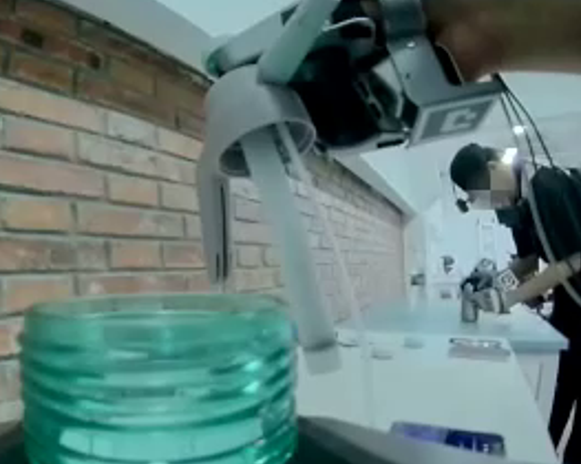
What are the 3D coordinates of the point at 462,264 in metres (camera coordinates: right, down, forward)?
(1.508, 0.256, 2.963)

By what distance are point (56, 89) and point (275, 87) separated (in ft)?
1.41

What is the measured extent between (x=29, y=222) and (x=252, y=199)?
595 millimetres

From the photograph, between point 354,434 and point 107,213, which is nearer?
point 354,434

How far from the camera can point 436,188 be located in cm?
304.6

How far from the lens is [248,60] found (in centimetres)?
21.6

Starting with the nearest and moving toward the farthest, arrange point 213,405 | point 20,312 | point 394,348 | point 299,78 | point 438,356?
1. point 213,405
2. point 299,78
3. point 20,312
4. point 438,356
5. point 394,348

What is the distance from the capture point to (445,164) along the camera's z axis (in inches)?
120.50

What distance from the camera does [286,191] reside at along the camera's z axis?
21.4 cm

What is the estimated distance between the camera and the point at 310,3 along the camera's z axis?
0.545ft

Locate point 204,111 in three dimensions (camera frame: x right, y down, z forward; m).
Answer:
(-0.190, -0.288, 0.750)

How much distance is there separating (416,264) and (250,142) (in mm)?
2979

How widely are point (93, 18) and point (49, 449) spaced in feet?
2.27

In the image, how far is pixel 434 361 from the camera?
2.793 feet

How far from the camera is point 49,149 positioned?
39.9cm

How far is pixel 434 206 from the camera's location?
3046 millimetres

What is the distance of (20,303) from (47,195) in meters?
0.17

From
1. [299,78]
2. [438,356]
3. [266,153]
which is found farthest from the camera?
[438,356]

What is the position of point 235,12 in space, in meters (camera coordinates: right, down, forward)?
(-0.092, -0.484, 0.668)

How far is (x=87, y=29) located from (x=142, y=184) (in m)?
0.31

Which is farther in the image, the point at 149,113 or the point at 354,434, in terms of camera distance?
the point at 149,113

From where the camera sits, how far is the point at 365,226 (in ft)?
6.25

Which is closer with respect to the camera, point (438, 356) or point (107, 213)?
point (107, 213)
